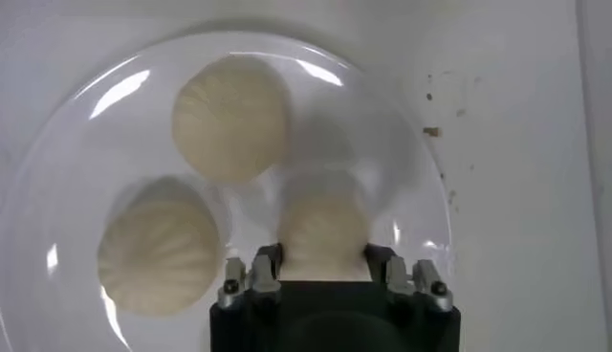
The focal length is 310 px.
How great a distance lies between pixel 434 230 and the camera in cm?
25.6

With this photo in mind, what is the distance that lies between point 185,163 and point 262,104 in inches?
2.86

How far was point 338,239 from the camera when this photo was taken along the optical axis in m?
0.231

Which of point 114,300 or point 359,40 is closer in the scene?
point 114,300

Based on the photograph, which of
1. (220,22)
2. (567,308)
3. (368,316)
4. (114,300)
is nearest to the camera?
(368,316)

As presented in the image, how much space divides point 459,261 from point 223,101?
231 mm

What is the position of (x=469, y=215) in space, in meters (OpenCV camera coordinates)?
(0.136, 0.033, 0.266)

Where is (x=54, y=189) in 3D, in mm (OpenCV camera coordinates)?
(-178, 9, 217)

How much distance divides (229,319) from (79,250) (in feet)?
0.518

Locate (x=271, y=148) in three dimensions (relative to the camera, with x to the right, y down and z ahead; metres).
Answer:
(-0.029, -0.021, 0.235)

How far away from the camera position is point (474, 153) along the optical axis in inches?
10.49

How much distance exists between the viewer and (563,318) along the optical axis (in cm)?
27.7

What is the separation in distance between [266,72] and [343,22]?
7.9 cm

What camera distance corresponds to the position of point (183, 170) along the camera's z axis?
236mm

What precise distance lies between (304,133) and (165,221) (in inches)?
4.68

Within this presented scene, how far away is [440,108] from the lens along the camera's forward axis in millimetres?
263

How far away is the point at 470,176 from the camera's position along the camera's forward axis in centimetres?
26.6

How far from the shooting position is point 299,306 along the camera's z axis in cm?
14.2

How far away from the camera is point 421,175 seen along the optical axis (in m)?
0.253

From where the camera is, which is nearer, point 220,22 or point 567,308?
point 220,22

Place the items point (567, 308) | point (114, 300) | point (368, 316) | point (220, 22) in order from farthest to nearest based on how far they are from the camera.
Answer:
point (567, 308) > point (220, 22) > point (114, 300) > point (368, 316)

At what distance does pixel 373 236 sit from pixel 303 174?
0.076 metres
